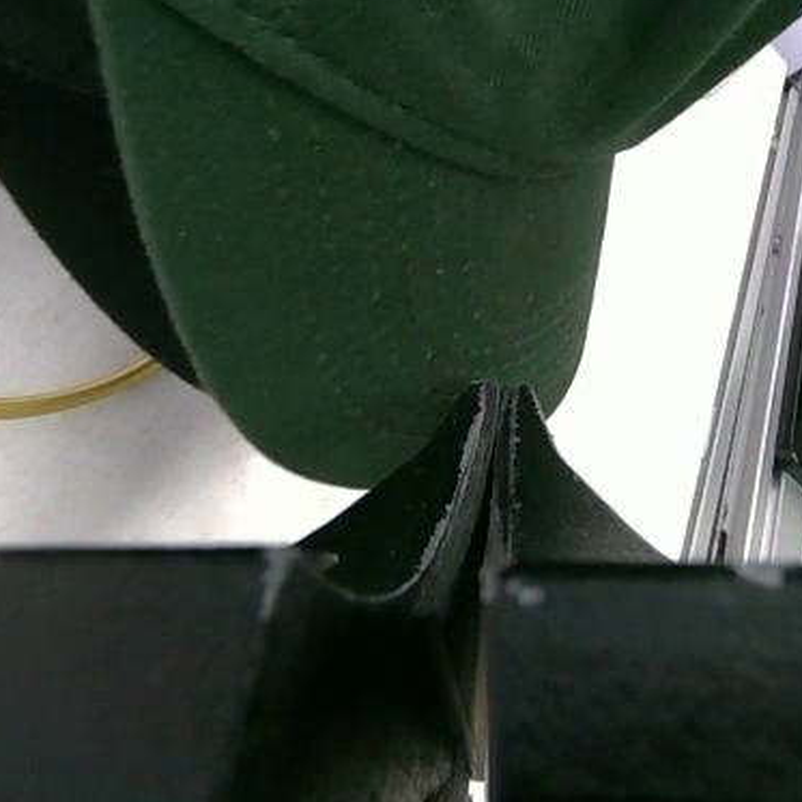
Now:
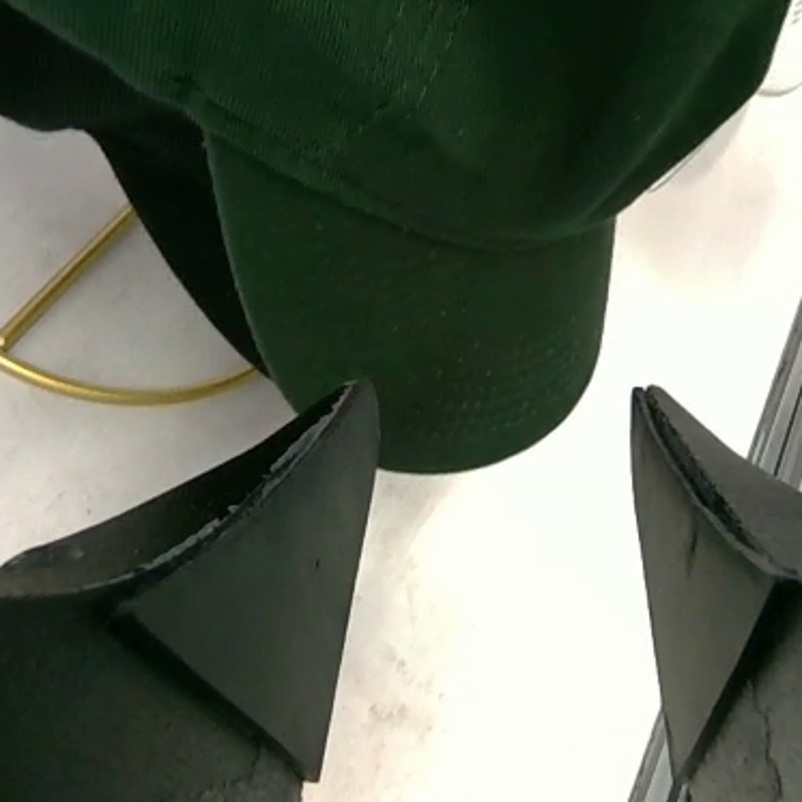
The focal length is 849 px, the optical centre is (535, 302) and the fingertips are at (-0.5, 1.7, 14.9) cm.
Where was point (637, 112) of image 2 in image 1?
out of view
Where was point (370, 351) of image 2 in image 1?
[342, 328]
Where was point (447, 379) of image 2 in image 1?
[439, 362]
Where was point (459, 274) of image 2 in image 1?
[464, 213]
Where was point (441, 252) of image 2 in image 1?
[446, 179]
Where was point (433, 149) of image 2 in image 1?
[460, 2]
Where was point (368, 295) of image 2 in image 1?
[342, 240]
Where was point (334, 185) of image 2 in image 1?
[300, 63]
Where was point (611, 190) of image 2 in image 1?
[683, 83]
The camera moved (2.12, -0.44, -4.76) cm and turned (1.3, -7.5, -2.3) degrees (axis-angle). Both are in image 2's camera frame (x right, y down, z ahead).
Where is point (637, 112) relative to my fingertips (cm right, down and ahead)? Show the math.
Match in image 1: out of view, so can't triangulate
Estimated depth ~ 13.4 cm
Right of the camera = (x - centre x) * depth / focal length = (637 - 535) * 13.4 / 849 = 1.6 cm
Down from the camera = (y - centre y) * depth / focal length = (112 - 302) * 13.4 / 849 = -3.0 cm
From the fingertips = (right, down, depth) - fingertips = (1.6, -3.0, 13.4) - (-0.5, 1.7, 14.9) = (2.1, -4.7, -1.5) cm
Between the fingers? no
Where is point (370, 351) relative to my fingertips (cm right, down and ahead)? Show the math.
Match in image 1: (342, 328)
Lens distortion: small
With the camera's turn undone = (342, 328) rotated by (-1.3, 7.5, 2.3) degrees = (455, 341)
Parallax in x = 455 - 370 = 85 px
Pixels from centre = 455 - 535 = -80 px
Depth = (focal length * move right - pixels from centre * move ahead) / parallax = (849 * 2.12 - (-80) * (-4.76)) / 85 = (1799.88 - 380.8) / 85 = 1419.08 / 85 = 16.7 cm
Right of the camera = (x - centre x) * depth / focal length = (370 - 535) * 16.7 / 849 = -3.2 cm
Down from the camera = (y - centre y) * depth / focal length = (351 - 302) * 16.7 / 849 = 1.0 cm
From the fingertips = (right, down, depth) - fingertips = (-3.2, 1.0, 16.7) - (-0.5, 1.7, 14.9) = (-2.7, -0.7, 1.8) cm
Between the fingers? no
